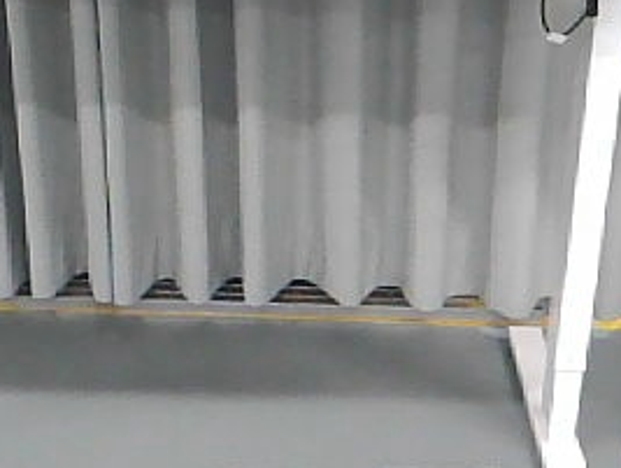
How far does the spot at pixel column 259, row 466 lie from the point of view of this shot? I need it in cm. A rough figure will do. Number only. 166
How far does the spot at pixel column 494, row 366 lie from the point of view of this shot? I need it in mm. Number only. 1991
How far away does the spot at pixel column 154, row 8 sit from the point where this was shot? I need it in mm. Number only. 1934
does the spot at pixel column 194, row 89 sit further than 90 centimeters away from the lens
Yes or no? yes
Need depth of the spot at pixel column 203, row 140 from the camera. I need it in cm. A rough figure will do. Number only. 203
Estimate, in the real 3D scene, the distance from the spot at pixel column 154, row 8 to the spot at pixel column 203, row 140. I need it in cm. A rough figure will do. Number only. 24
